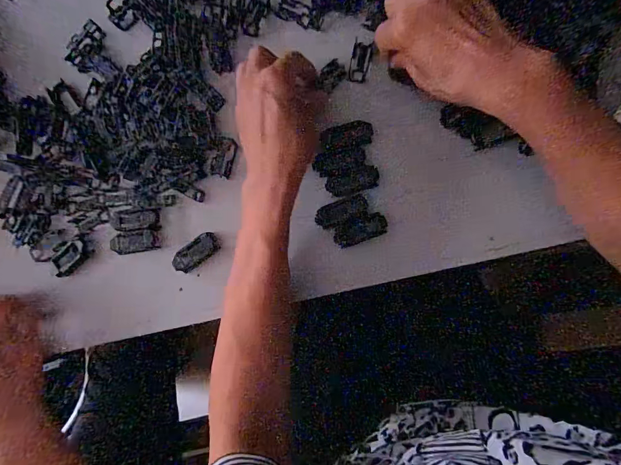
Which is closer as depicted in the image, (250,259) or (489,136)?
(250,259)

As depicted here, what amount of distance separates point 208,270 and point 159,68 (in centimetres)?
21.7

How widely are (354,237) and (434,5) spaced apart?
195 mm

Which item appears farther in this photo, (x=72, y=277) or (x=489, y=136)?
(x=72, y=277)

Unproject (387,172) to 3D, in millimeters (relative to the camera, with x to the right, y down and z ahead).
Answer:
(75, -58, 345)

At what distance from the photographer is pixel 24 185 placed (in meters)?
0.38

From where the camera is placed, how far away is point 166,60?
0.37 metres

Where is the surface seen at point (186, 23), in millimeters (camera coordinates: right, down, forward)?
(-129, -218, 371)

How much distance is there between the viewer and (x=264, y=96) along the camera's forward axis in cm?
28.6

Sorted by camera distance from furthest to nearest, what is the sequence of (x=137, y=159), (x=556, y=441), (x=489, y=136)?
(x=137, y=159) → (x=489, y=136) → (x=556, y=441)

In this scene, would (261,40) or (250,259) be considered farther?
(261,40)

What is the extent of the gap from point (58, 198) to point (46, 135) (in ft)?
0.23

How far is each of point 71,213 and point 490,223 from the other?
1.407 ft

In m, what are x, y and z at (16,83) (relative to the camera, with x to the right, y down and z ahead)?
(-0.326, -0.166, 0.394)

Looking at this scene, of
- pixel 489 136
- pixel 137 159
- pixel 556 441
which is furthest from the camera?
pixel 137 159

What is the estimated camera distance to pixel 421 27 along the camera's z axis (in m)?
0.26

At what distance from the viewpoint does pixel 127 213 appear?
368mm

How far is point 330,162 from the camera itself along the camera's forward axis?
0.34 metres

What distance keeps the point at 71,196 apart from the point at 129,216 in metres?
0.07

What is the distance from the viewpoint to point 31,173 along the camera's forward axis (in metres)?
0.38

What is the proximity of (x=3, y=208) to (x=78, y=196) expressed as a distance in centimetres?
7.6

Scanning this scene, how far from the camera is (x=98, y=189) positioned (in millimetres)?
378

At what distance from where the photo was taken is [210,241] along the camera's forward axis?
0.35 m
